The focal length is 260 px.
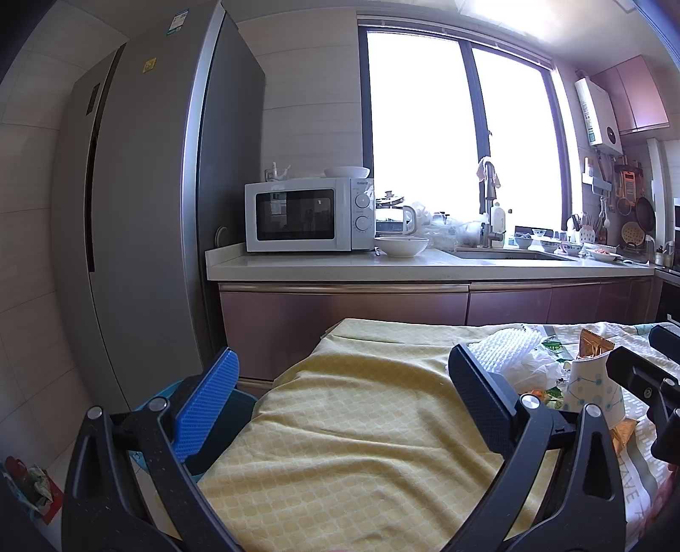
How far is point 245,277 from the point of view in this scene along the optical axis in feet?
2.287

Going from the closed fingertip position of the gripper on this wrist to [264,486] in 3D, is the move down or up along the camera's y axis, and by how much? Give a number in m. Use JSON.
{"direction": "down", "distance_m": 0.139}

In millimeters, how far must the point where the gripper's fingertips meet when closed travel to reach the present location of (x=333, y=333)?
340

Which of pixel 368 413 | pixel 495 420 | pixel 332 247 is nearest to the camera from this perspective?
pixel 495 420

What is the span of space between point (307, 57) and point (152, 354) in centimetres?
154.3

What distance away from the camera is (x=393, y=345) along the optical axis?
16.20 inches

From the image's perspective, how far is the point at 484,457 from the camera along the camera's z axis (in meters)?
0.171

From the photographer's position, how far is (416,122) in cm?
122.0

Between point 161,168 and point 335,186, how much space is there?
0.545 meters

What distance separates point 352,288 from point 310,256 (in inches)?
8.59

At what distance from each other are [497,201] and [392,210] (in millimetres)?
599

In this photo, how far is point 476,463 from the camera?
16.3 centimetres

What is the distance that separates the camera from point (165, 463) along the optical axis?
0.039 metres

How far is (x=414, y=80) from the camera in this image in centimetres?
116.2

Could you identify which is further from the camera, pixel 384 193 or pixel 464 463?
pixel 384 193

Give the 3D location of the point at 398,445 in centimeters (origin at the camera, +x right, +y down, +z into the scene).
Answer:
(5.2, 16.0, 20.5)

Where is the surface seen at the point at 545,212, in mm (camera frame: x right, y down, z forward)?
(1319, -408, 1294)

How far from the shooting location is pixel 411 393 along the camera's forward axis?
28.9cm

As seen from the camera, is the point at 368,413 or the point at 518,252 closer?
the point at 368,413

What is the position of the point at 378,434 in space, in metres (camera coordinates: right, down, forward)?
(0.035, 0.158, 0.225)

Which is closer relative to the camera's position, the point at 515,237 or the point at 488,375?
the point at 488,375

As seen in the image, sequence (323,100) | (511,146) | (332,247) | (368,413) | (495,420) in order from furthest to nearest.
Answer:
1. (511,146)
2. (323,100)
3. (332,247)
4. (368,413)
5. (495,420)

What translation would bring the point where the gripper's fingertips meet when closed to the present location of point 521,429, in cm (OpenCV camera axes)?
(5.4, 1.1, -7.6)

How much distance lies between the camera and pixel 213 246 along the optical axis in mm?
757

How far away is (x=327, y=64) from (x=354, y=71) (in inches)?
5.98

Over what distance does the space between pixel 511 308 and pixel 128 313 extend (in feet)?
4.001

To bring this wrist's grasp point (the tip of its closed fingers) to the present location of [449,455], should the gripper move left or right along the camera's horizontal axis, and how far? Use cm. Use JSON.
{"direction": "right", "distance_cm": 9.8}
